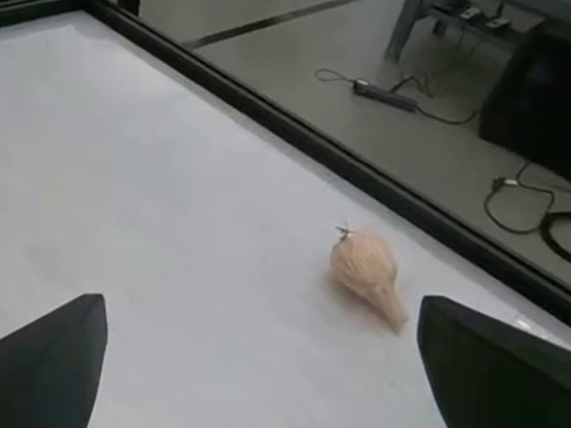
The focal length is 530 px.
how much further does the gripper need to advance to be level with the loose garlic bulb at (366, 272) 22 cm
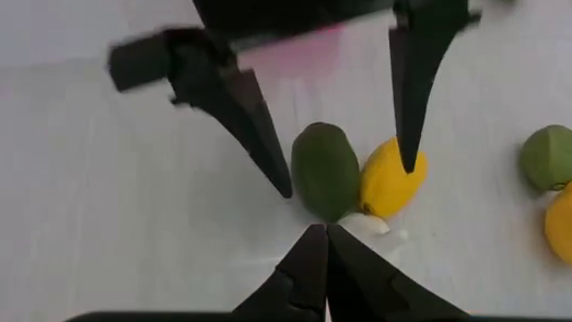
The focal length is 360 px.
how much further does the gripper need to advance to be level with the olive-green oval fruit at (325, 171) 14 cm
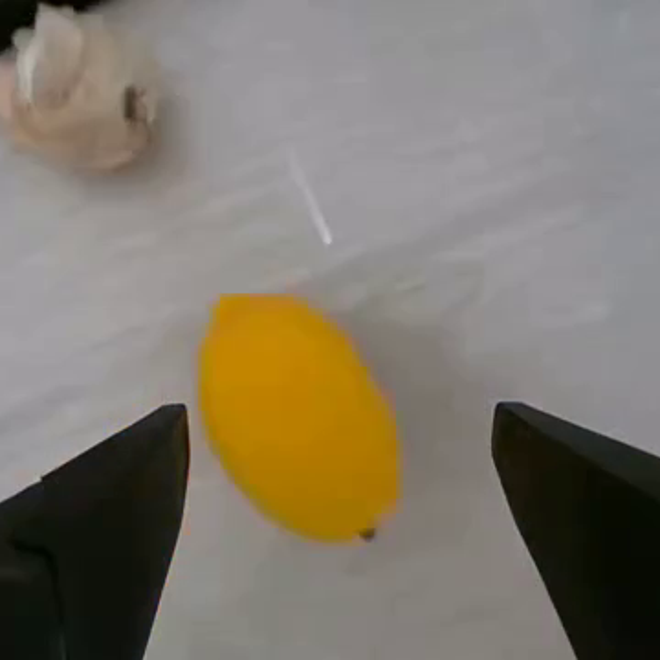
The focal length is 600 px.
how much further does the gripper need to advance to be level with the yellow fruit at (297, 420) 3 cm
